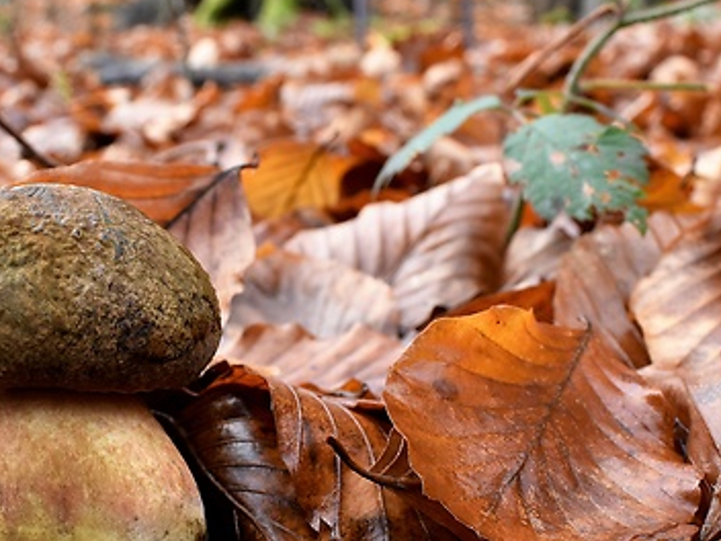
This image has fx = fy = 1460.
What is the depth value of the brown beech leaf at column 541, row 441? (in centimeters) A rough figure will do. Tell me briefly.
About 30 cm.

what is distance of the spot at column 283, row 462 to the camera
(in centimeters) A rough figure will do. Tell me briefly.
I'd say 31 cm.

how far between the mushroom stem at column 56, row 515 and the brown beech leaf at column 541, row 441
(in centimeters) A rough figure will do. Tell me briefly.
10 cm

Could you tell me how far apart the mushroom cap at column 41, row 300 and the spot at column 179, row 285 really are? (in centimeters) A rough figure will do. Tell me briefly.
About 3 cm, straight-line.

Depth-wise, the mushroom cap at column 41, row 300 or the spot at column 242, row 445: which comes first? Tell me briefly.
The mushroom cap at column 41, row 300 is closest.

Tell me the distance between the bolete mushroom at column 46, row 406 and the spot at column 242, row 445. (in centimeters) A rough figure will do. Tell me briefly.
roughly 5 cm

